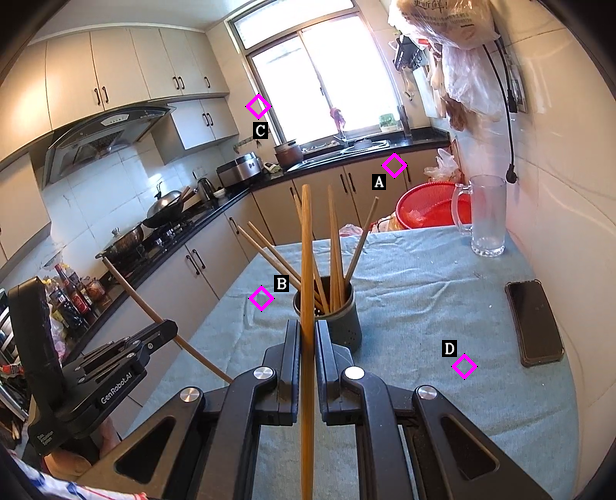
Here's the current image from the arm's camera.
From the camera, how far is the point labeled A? ~1.26 m
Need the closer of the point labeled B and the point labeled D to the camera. the point labeled D
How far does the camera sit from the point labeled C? ~1.75 m
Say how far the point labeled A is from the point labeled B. ~1.19 m
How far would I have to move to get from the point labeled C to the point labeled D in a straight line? ~2.27 m
